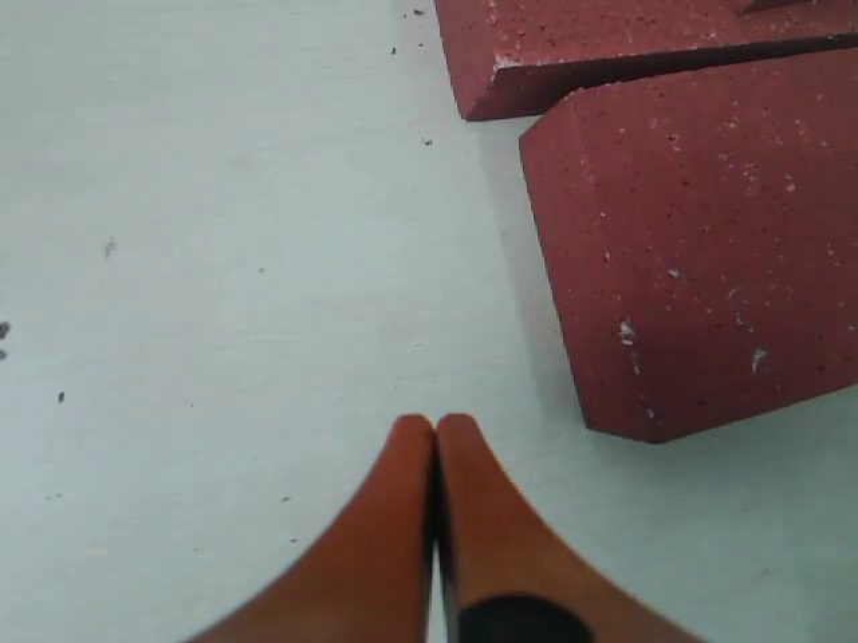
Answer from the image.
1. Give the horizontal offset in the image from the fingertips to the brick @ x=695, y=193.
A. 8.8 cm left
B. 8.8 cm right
B
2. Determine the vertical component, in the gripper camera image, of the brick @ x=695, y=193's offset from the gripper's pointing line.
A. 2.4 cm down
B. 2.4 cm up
B
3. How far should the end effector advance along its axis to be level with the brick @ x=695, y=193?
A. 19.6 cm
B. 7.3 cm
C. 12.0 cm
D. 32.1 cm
C
